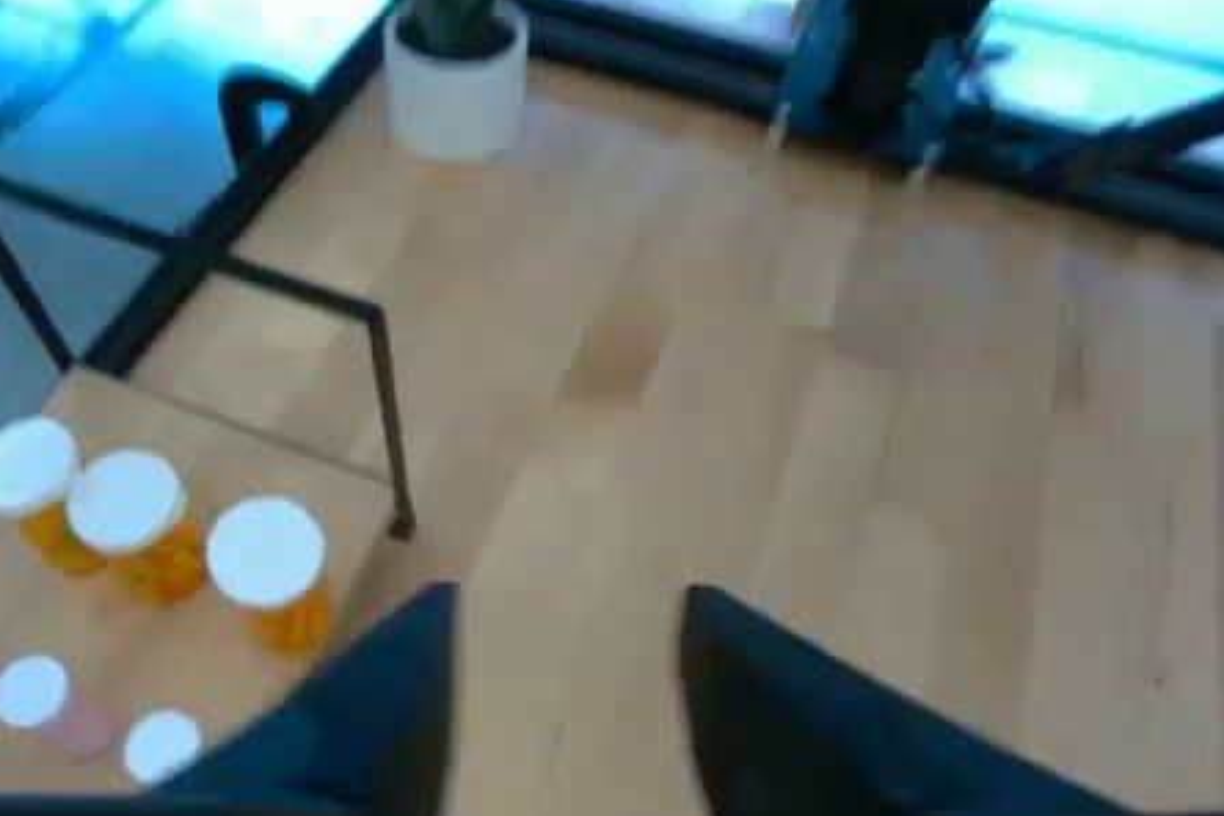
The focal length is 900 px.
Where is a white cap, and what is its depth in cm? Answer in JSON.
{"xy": [266, 541], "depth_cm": 35.4}
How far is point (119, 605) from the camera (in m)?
0.412
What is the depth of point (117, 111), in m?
1.991
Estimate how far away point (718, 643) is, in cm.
8.9
